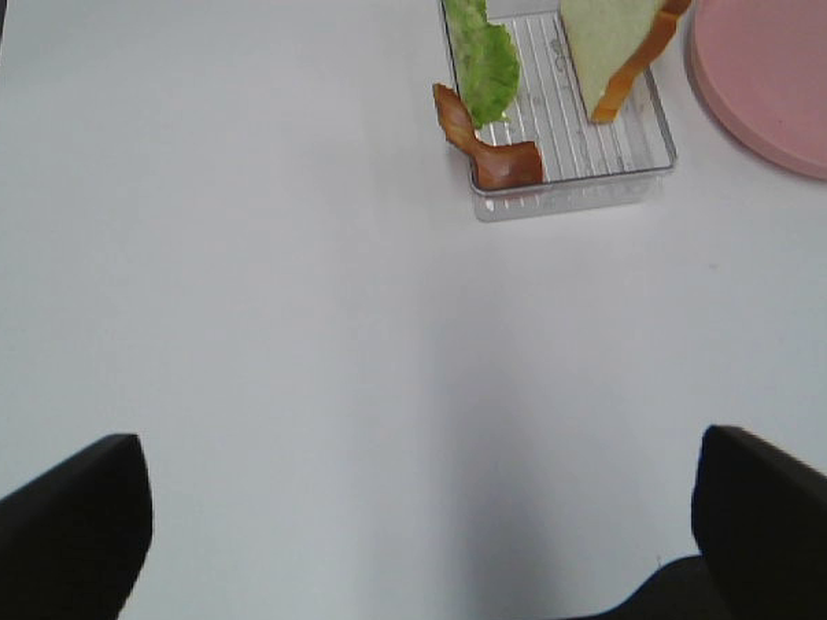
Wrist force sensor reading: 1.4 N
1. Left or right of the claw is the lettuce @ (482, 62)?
That's right.
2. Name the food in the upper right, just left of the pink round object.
a slice of bread
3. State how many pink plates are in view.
one
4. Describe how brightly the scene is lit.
fairly bright, with soft shadows
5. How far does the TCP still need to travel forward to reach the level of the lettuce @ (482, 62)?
41.7 cm from the fingertips.
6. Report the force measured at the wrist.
1.4 N
